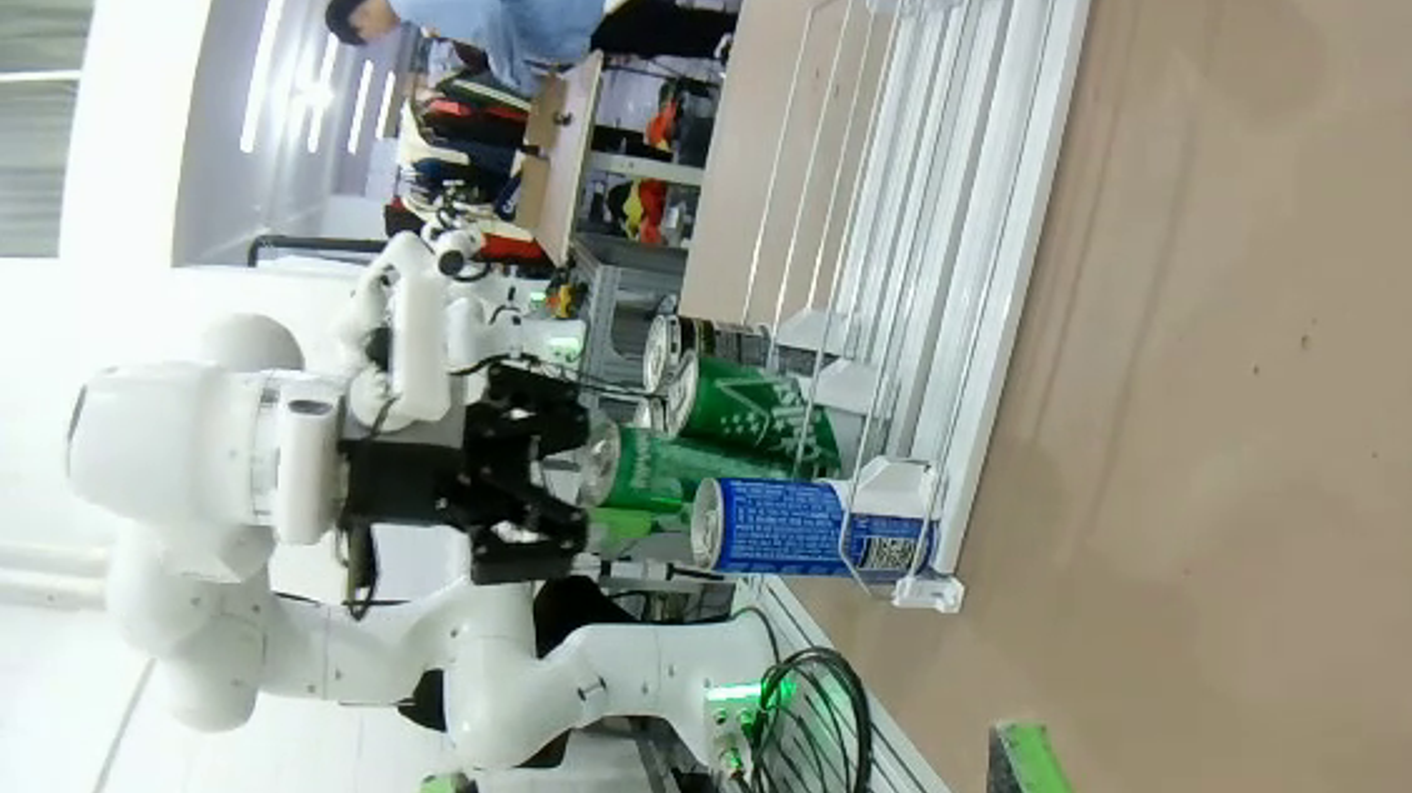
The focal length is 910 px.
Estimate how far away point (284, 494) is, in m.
0.403
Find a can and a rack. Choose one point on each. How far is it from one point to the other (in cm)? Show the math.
Can: at (632, 466), depth ≈ 50.4 cm
Rack: at (927, 158), depth ≈ 56.8 cm
Gap across the image ≈ 27.4 cm
Depth gap = 56.8 − 50.4 = 6.4 cm
Distance = √(gap across the image² + depth gap²) = √(27.4² + 6.4²) = 28.1 cm
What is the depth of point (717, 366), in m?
0.531
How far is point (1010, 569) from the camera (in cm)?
47.4
